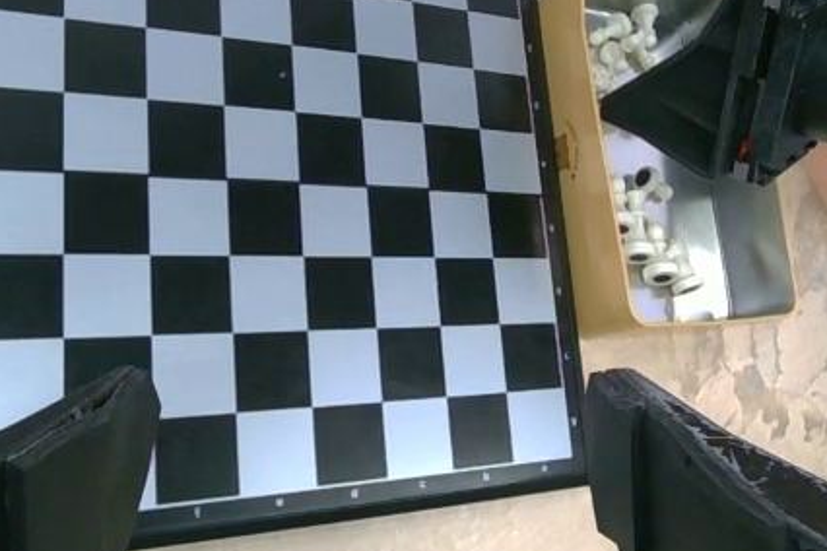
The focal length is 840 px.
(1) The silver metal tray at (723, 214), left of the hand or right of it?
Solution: Looks like right.
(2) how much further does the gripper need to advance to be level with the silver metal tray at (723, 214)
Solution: The silver metal tray at (723, 214): 25.8 cm.
